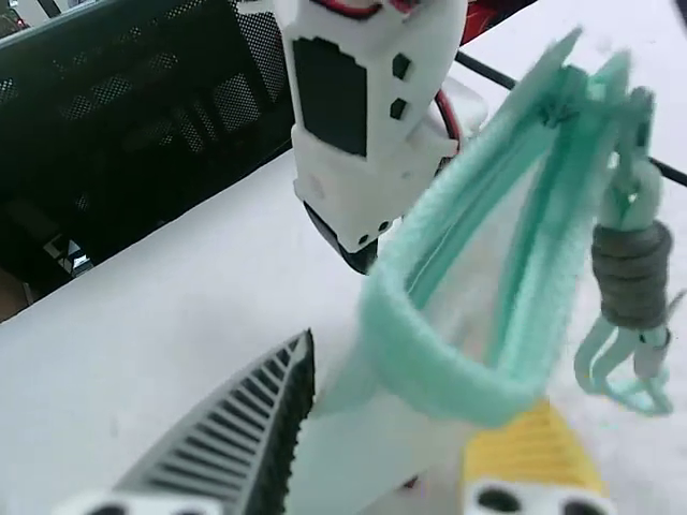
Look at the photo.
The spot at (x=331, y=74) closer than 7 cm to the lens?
no
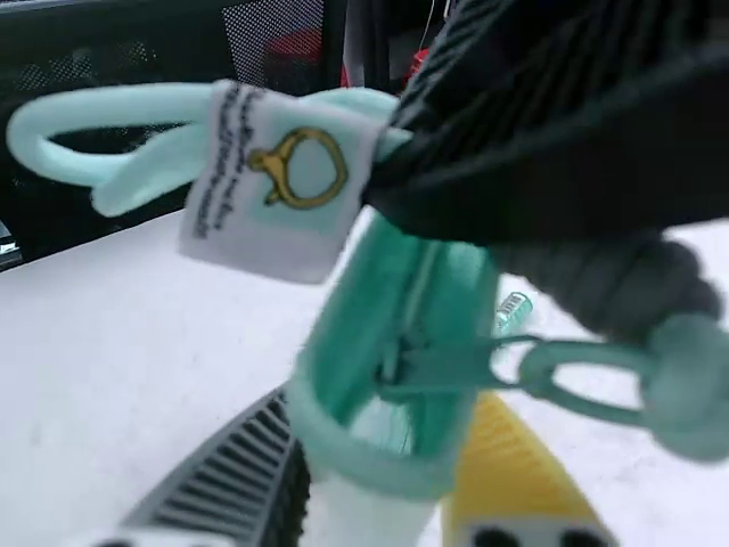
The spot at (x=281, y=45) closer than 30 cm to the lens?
no
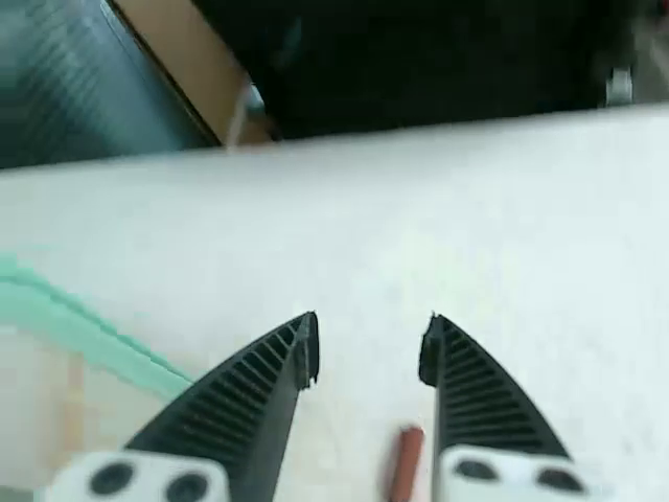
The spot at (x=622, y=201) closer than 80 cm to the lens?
yes
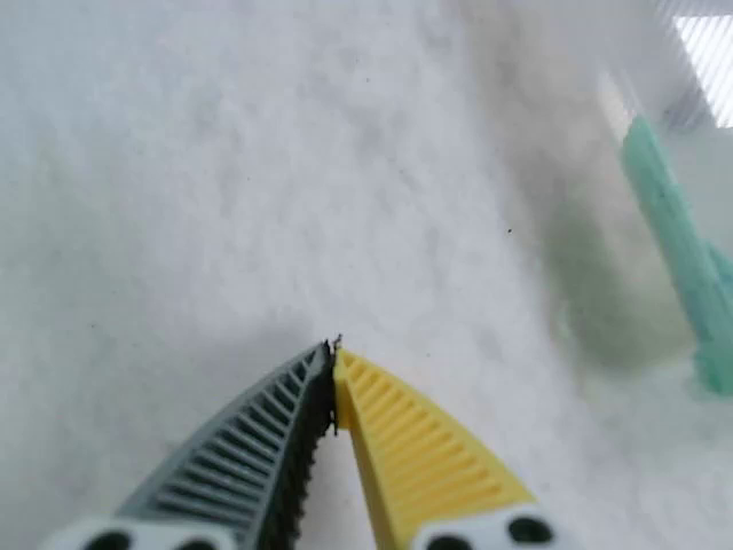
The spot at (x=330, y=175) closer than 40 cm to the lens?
yes
